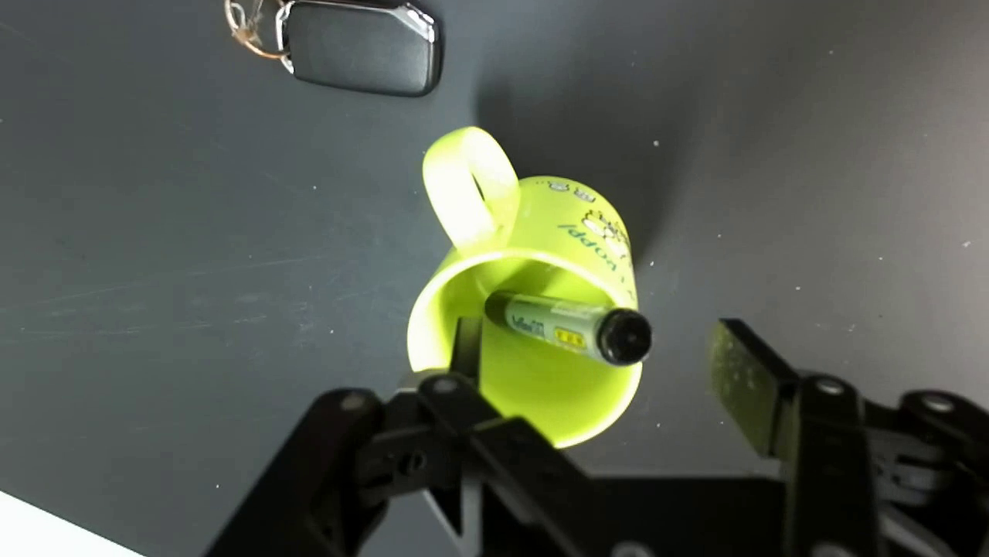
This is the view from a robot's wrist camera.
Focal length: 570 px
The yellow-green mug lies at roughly 198 mm from the camera.
